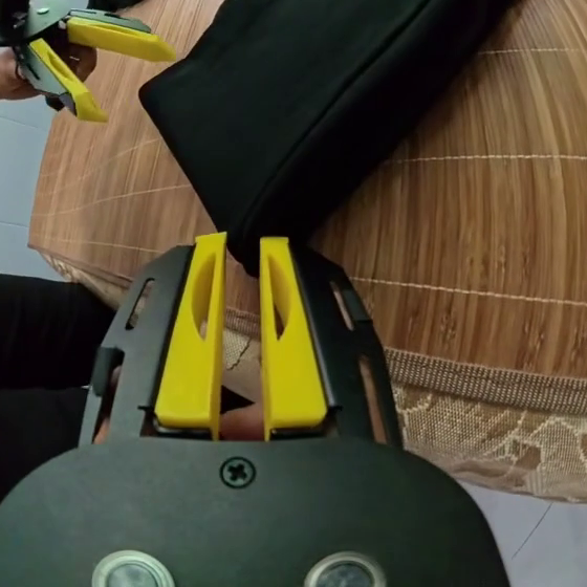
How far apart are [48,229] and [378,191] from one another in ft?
2.868

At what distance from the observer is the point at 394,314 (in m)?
0.154

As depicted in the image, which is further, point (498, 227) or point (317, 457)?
point (498, 227)

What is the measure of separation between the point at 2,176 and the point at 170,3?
4.649 feet

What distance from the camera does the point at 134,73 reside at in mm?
367

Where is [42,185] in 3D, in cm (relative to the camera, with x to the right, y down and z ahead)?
(-84.4, -34.6, 69.7)

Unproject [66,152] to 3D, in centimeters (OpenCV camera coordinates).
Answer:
(-63.2, -38.4, 58.8)

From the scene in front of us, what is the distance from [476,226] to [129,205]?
364 mm

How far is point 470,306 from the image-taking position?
13.3 centimetres

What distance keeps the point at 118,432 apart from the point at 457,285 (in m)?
0.150

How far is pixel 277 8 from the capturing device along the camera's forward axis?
16.9 centimetres

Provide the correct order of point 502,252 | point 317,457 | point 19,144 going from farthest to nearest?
point 19,144
point 502,252
point 317,457

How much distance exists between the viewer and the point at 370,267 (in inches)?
6.41

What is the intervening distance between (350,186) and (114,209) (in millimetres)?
344

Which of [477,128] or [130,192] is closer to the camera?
[477,128]

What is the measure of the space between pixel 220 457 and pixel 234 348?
0.169 m

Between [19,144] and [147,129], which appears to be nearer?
[147,129]

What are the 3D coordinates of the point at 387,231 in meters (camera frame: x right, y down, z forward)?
(0.053, -0.033, 0.158)

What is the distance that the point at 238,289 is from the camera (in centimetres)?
21.6

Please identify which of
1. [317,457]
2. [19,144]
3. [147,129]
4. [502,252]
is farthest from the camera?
[19,144]

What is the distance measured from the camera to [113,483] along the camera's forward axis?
0.043 metres

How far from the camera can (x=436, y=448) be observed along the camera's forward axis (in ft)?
0.460

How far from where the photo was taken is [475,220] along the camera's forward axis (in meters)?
0.132
